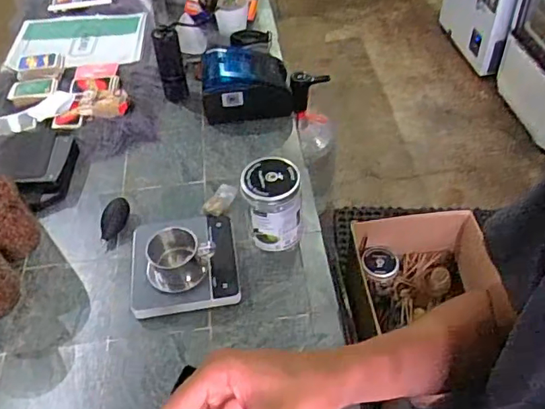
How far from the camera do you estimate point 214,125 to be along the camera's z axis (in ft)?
3.498

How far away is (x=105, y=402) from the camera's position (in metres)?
0.696

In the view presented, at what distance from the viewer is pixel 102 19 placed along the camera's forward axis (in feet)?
4.432

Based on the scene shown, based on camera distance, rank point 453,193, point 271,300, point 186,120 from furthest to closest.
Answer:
point 453,193 > point 186,120 > point 271,300

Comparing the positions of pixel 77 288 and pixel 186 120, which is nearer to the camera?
pixel 77 288

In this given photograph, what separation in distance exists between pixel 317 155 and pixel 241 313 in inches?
49.18

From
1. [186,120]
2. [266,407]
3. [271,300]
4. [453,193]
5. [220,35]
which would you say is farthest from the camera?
[453,193]

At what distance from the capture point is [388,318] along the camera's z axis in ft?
4.277

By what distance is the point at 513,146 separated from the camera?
2496 mm

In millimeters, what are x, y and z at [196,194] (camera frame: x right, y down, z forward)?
(-137, -19, 939)

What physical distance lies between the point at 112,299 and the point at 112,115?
417 mm

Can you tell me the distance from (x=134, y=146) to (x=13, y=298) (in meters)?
0.368

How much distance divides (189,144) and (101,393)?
50.4cm

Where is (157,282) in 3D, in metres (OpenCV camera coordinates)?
(-0.172, 0.117, 0.772)

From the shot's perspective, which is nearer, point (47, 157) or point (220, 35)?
point (47, 157)

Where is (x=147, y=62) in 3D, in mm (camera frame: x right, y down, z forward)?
(-287, -325, 1189)

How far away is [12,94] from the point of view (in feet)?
3.658

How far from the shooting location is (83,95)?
1.082 metres

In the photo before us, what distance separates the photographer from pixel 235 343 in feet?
2.429

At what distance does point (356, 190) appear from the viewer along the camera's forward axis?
7.599 ft

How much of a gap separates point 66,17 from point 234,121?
2.113ft

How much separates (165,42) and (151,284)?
512 millimetres

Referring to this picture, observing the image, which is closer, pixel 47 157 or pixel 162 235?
pixel 162 235
